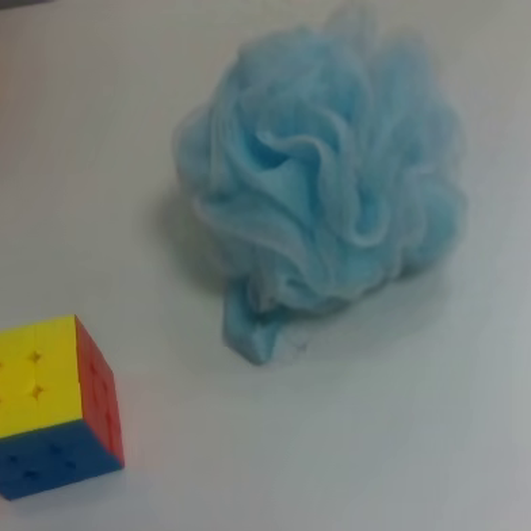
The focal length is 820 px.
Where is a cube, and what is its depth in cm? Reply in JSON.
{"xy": [31, 402], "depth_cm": 28.5}
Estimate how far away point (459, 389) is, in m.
0.341
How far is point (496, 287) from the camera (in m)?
0.369
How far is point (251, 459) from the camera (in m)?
0.326
